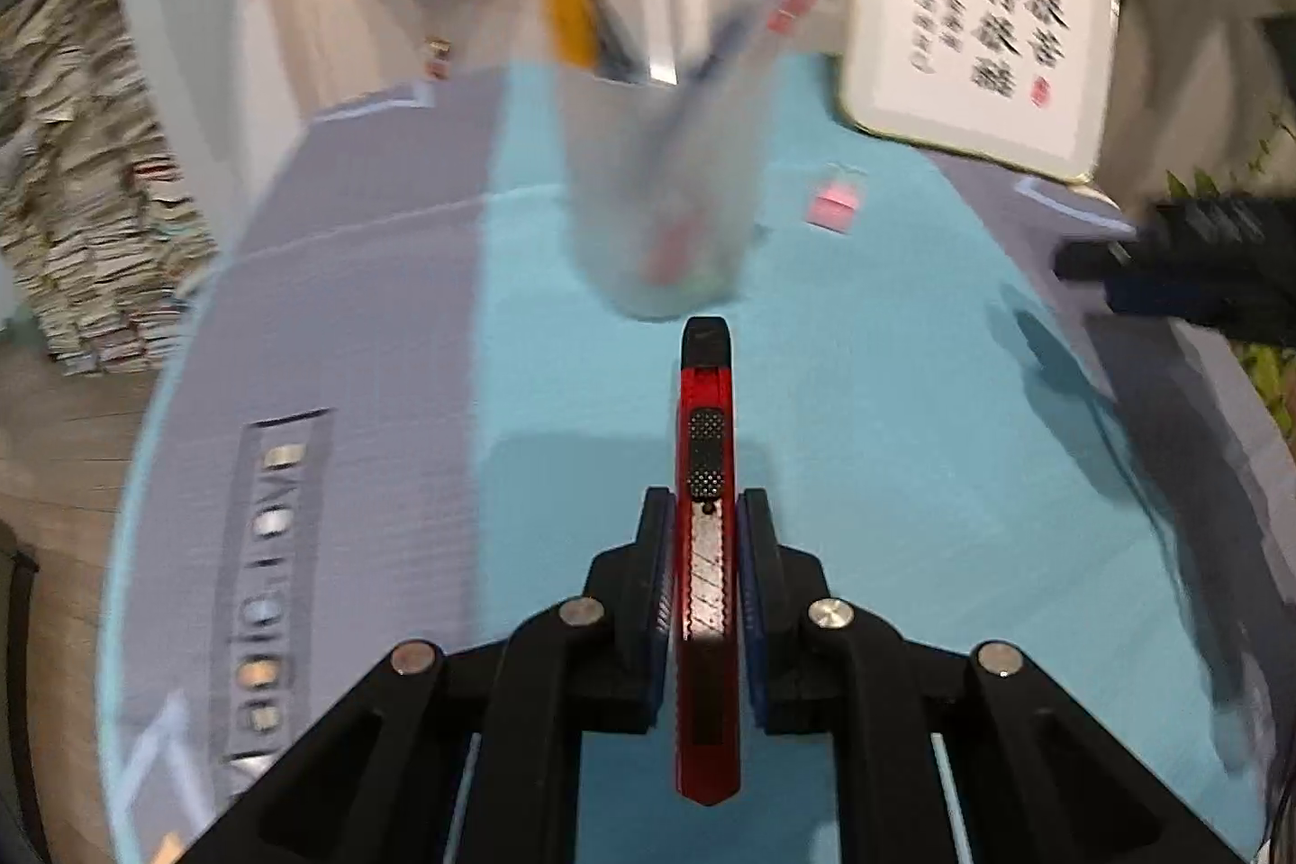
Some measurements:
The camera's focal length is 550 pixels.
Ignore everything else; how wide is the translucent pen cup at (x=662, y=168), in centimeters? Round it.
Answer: 7 centimeters
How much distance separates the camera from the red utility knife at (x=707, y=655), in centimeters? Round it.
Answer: 10 centimeters
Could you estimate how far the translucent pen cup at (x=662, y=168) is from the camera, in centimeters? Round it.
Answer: 16 centimeters
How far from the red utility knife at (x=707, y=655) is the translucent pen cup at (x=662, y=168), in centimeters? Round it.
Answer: 13 centimeters
